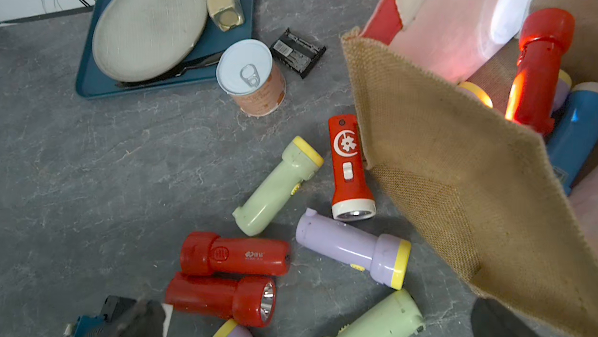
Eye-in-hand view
To touch the red flashlight at <546, 36>, the robot must shift its gripper 22.5 centimeters right, 2.6 centimeters up and 26.6 centimeters forward.
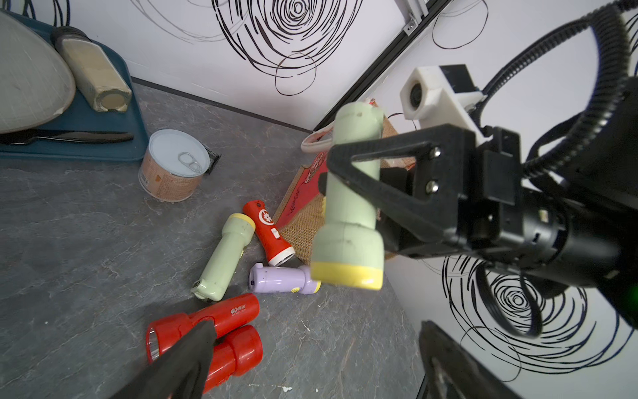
To touch the white lid, the robot must shift its gripper 19.0 centimeters left, 0.6 centimeters up and 24.0 centimeters forward.
